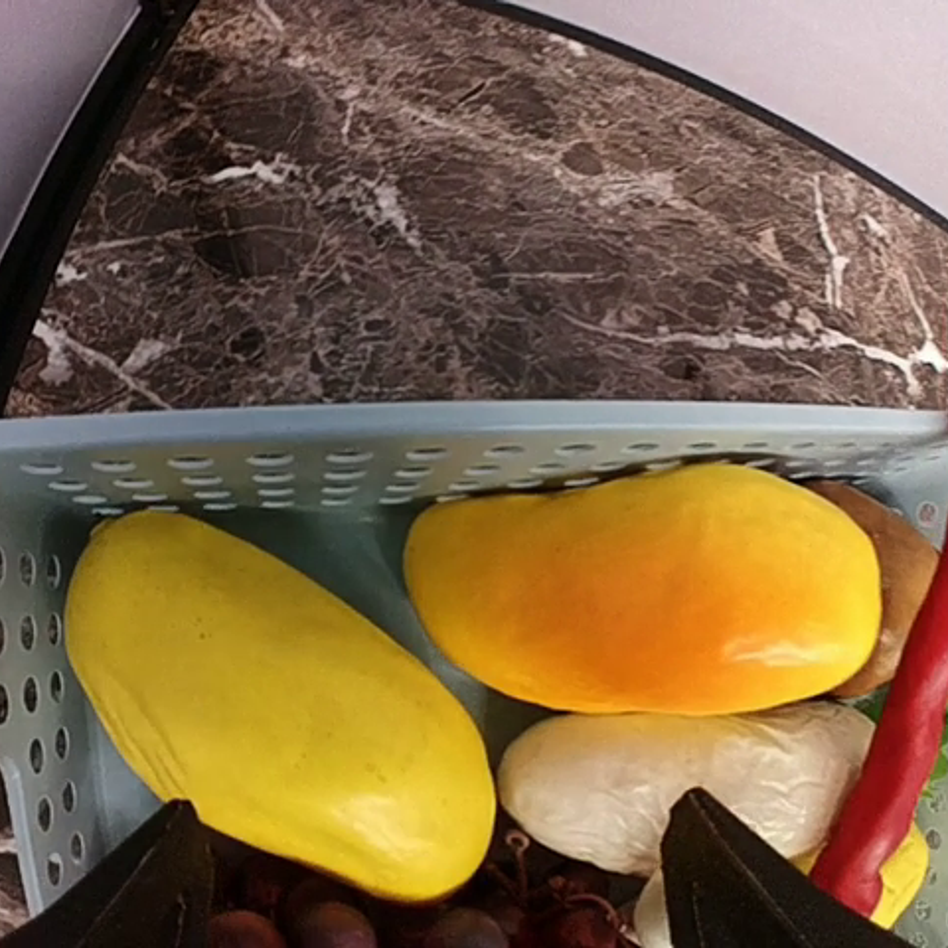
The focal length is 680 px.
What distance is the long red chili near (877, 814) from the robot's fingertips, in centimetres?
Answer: Around 11.6 cm
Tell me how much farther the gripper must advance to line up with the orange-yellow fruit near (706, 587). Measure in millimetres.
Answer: Around 48 mm
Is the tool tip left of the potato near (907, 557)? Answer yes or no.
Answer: Yes
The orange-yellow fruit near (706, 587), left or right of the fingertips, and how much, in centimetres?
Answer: 5.6 cm right
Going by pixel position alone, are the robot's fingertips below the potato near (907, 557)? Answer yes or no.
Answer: Yes
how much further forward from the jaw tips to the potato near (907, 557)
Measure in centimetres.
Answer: Around 7.0 cm
